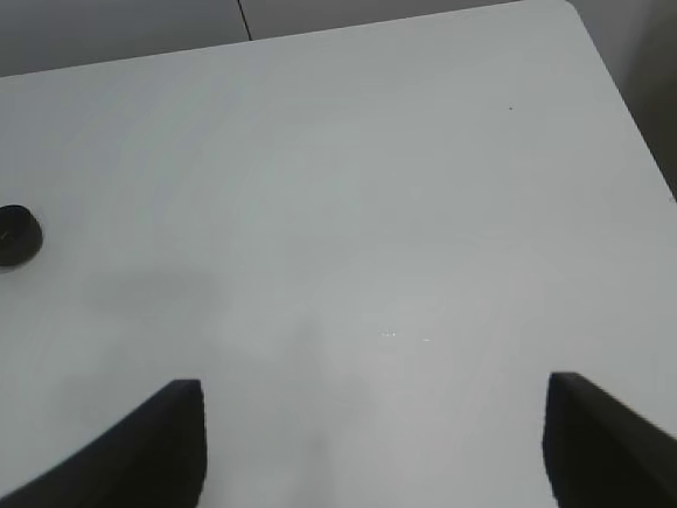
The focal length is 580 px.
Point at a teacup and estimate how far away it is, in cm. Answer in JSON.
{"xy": [9, 234], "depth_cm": 44.5}
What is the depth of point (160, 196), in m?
0.47
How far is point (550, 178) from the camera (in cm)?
45.9
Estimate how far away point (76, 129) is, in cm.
52.7
